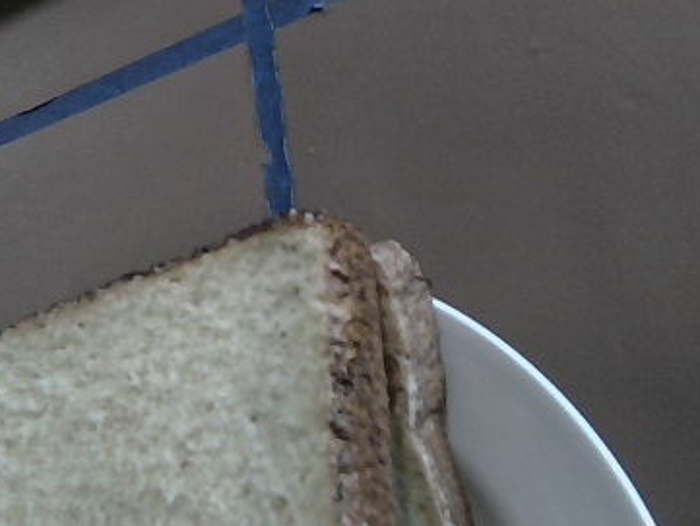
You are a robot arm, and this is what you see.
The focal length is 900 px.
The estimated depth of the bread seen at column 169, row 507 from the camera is 0.15 meters.
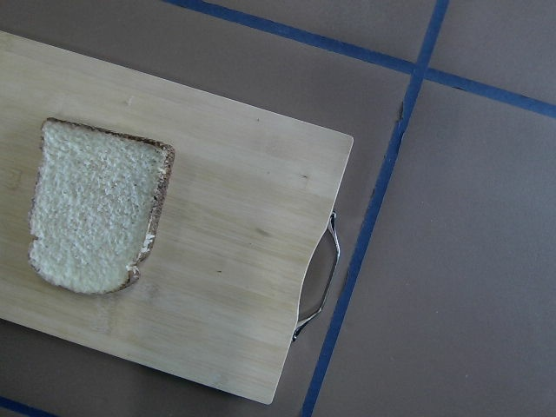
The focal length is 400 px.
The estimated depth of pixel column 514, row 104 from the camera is 0.34 meters.
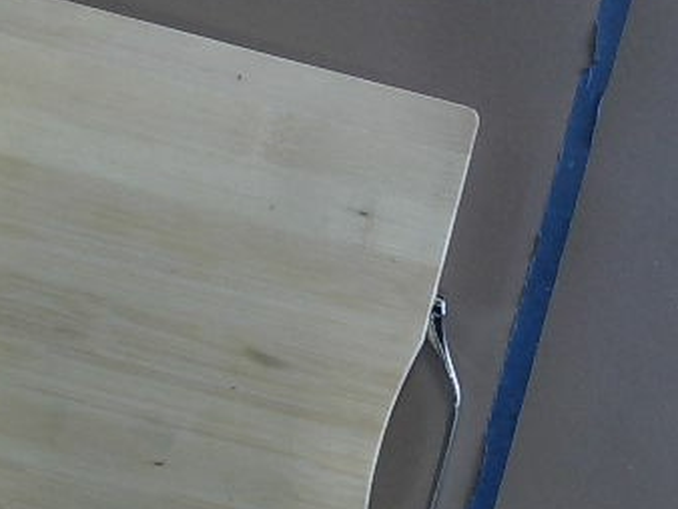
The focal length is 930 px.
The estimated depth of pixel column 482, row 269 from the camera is 0.32 meters.
